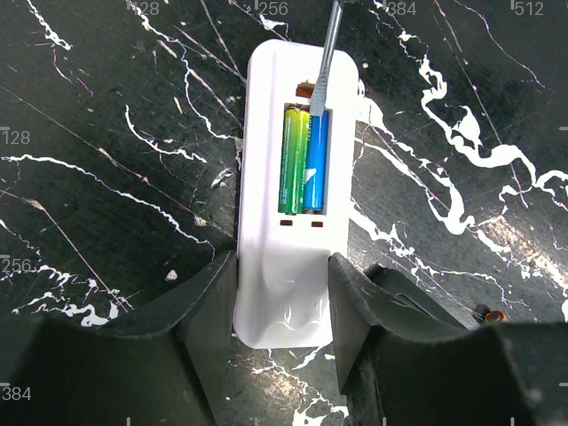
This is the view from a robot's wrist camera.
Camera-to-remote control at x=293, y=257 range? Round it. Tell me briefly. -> 0.15 meters.
